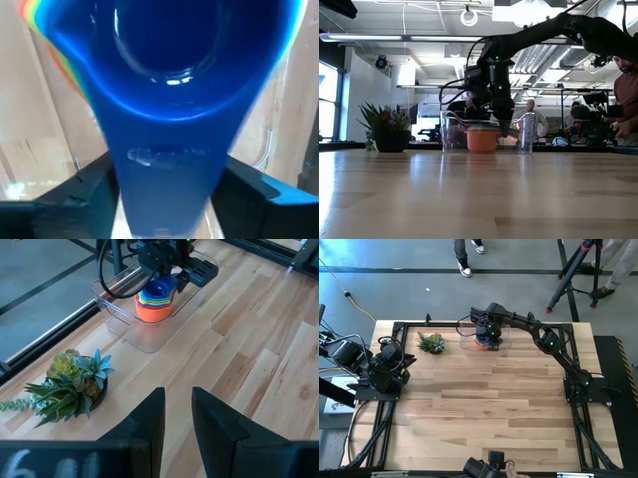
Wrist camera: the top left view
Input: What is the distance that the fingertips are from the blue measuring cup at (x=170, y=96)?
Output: 46 mm
